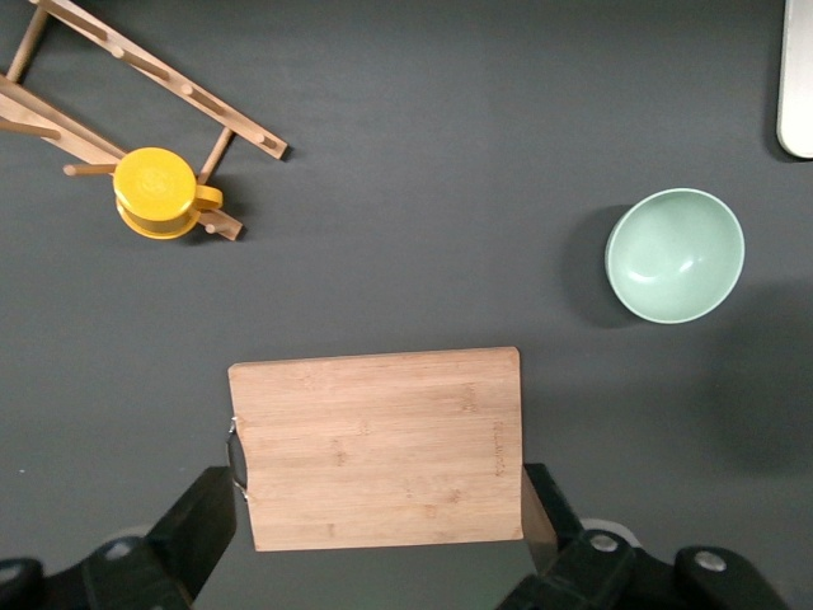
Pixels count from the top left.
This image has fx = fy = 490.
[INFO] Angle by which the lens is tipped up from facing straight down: 10 deg
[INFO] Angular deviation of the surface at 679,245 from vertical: 69 deg
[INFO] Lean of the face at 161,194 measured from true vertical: 63 deg
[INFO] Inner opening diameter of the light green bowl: 12 cm
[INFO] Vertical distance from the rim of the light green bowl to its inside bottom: 4 cm
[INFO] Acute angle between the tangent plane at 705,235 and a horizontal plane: 46 deg
